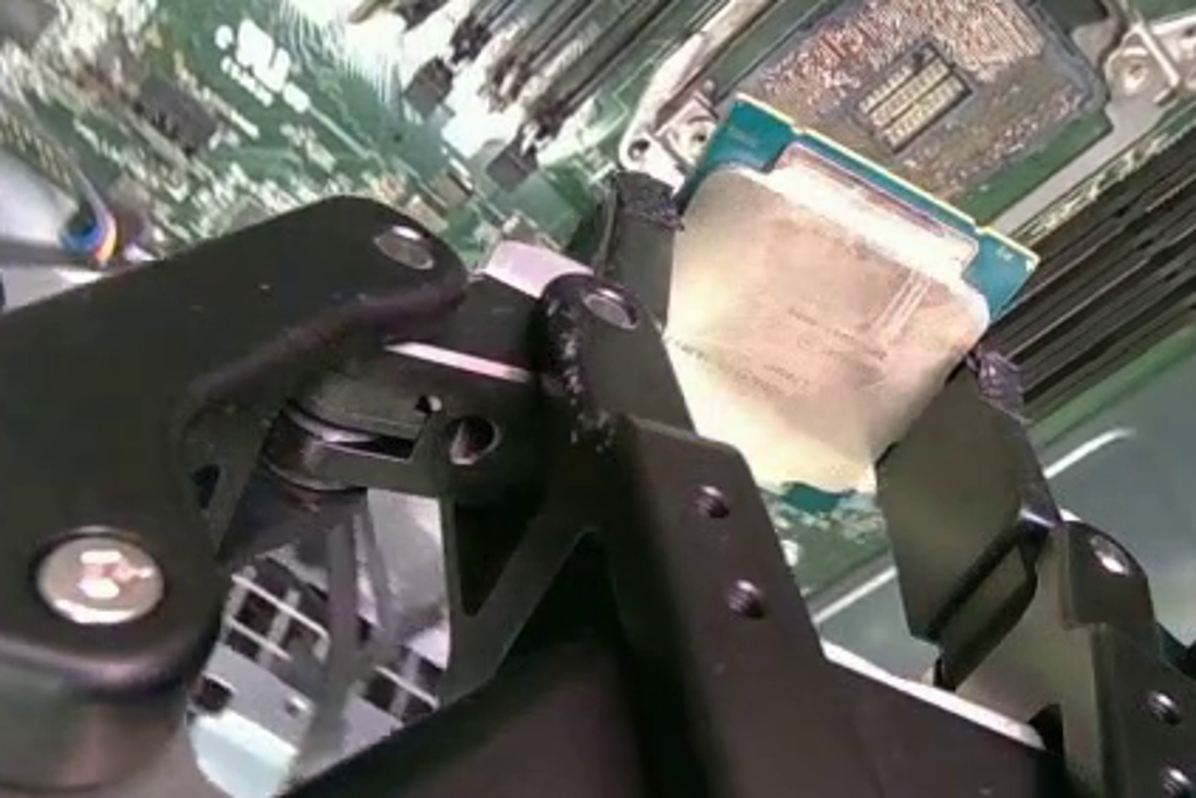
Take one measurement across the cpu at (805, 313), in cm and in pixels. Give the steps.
Real size ≈ 4.0 cm
Edge pixels: (674, 239), (935, 388)
Size in pixels = √((935 - 674)² + (388 - 239)²) = 301 px
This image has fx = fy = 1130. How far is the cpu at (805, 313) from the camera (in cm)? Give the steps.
Distance from the camera = focal length × real size / size in pixels = 1130 × 4.0 / 301 = 15.0 cm
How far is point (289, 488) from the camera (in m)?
0.097
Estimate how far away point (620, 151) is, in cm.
22.8
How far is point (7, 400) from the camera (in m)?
0.067
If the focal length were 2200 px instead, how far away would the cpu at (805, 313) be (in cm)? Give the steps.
Distance from the camera = focal length × real size / size in pixels = 2200 × 4.0 / 301 = 29.2 cm
